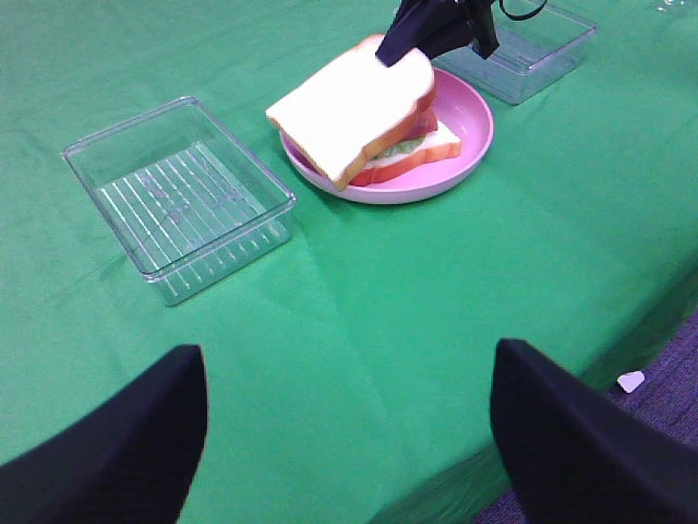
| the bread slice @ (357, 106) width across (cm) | 9.5 |
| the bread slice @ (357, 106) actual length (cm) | 13.3 |
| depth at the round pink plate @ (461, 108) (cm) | 56.6 |
